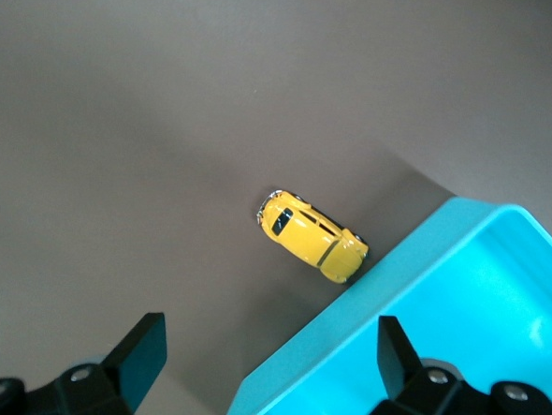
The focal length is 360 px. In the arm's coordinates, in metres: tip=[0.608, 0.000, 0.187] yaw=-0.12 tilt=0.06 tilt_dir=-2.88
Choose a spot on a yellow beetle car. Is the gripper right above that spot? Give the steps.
Yellow beetle car: pixel (291, 222)
Spot straight below the gripper: (295, 232)
Gap right in the image ≈ -0.004 m
Gap up in the image ≈ 0.009 m
Image right, in the arm's axes = (cos(yaw), sin(yaw)) = (cos(-0.12), sin(-0.12)) = (0.993, -0.120)
Image up, in the arm's axes = (-sin(yaw), cos(yaw)) = (0.120, 0.993)
Move = gap right · image right + gap up · image up = -0.004 · (0.993, -0.120) + 0.009 · (0.120, 0.993) = (-0.003, 0.009) m
Target = tip + move = (0.608, 0.000) + (-0.003, 0.009) = (0.605, 0.009) m
Length of the move = √((-0.003)² + 0.009²) = 0.009 m
Lined up (within 0.02 m)? 0.009 < 0.02, so yes
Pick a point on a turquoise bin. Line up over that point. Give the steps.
Turquoise bin: pixel (486, 295)
Spot straight below the gripper: (295, 232)
Gap right in the image ≈ 0.188 m
Gap up in the image ≈ -0.073 m
Image right, in the arm's axes = (cos(yaw), sin(yaw)) = (cos(-0.12), sin(-0.12)) = (0.993, -0.120)
Image up, in the arm's axes = (-sin(yaw), cos(yaw)) = (0.120, 0.993)
Move = gap right · image right + gap up · image up = 0.188 · (0.993, -0.120) + (-0.073) · (0.120, 0.993) = (0.178, -0.095) m
Target = tip + move = (0.608, 0.000) + (0.178, -0.095) = (0.786, -0.095) m
Length of the move = √(0.178² + (-0.095)²) = 0.202 m
Lined up before the move (within 0.02 m)? 0.202 ≥ 0.02, so no
